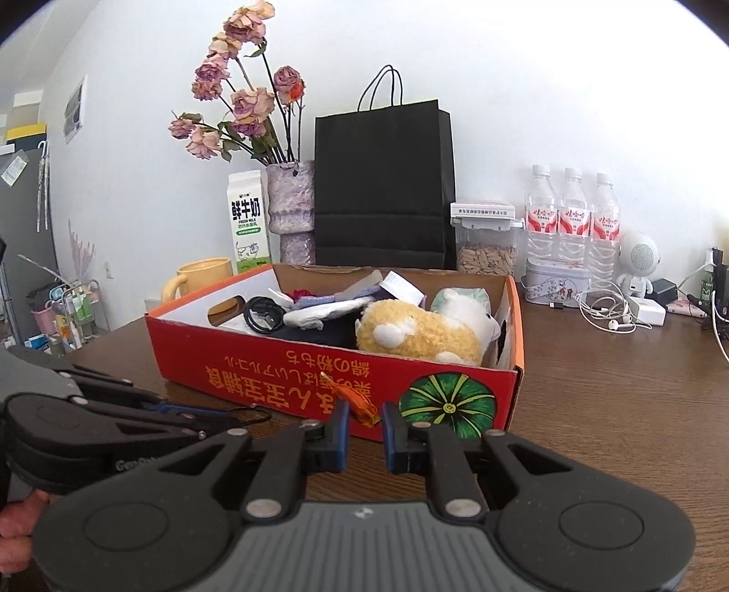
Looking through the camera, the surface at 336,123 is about 55.1 centimetres away.
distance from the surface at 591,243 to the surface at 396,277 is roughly 43.6 centimetres
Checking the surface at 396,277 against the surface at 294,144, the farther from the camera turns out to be the surface at 294,144.
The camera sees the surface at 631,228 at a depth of 46.8 centimetres.
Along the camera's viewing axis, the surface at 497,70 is 46.9 centimetres out.
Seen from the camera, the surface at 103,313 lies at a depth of 148.0 centimetres.
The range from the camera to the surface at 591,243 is 48.7 centimetres.
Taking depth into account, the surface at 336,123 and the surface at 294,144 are 17.7 centimetres apart.
